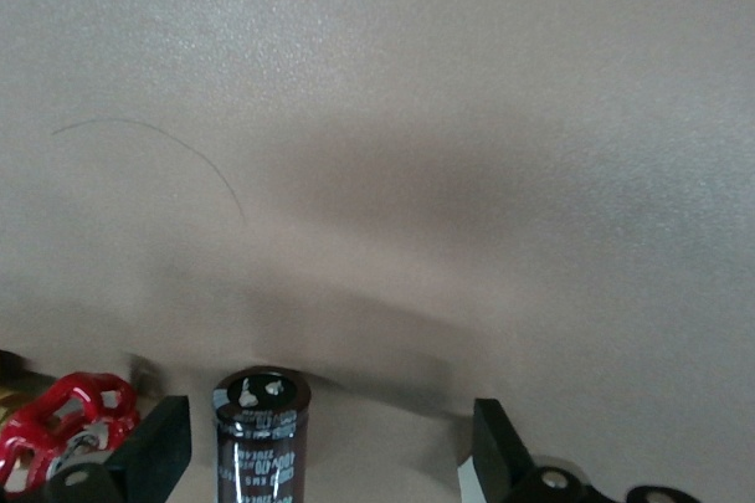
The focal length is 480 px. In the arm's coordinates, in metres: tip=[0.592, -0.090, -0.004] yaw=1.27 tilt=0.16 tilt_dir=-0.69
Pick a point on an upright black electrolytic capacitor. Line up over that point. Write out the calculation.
Upright black electrolytic capacitor: pixel (261, 455)
Where the gripper would land: (332, 419)
Gap right in the picture ~ -0.018 m
Gap up in the picture ~ 0.006 m, after correcting for the viewing angle (in raw pixels, the point is below the landing spot)
Picture right, in the arm's axes = (cos(yaw), sin(yaw)) = (cos(1.27), sin(1.27)) = (0.296, 0.955)
Picture up, in the arm's axes = (-sin(yaw), cos(yaw)) = (-0.955, 0.296)
Move = gap right * picture right + gap up * picture up = -0.018 * (0.296, 0.955) + 0.006 * (-0.955, 0.296) = (-0.011, -0.015) m
Target = tip + move = (0.592, -0.090) + (-0.011, -0.015) = (0.581, -0.105) m
Length of the move = sqrt((-0.011)**2 + (-0.015)**2) = 0.019 m
Lined up to begin with (within 0.02 m)? 0.019 < 0.02, so yes
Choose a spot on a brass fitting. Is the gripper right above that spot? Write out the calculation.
Brass fitting: pixel (66, 417)
Where the gripper would land: (332, 419)
Gap right in the picture ~ -0.073 m
Gap up in the picture ~ 0.019 m
Picture right, in the arm's axes = (cos(yaw), sin(yaw)) = (cos(1.27), sin(1.27)) = (0.296, 0.955)
Picture up, in the arm's axes = (-sin(yaw), cos(yaw)) = (-0.955, 0.296)
Move = gap right * picture right + gap up * picture up = -0.073 * (0.296, 0.955) + 0.019 * (-0.955, 0.296) = (-0.040, -0.064) m
Target = tip + move = (0.592, -0.090) + (-0.040, -0.064) = (0.552, -0.154) m
Length of the move = sqrt((-0.040)**2 + (-0.064)**2) = 0.075 m
Lined up (within 0.02 m)? 0.075 >= 0.02, so no
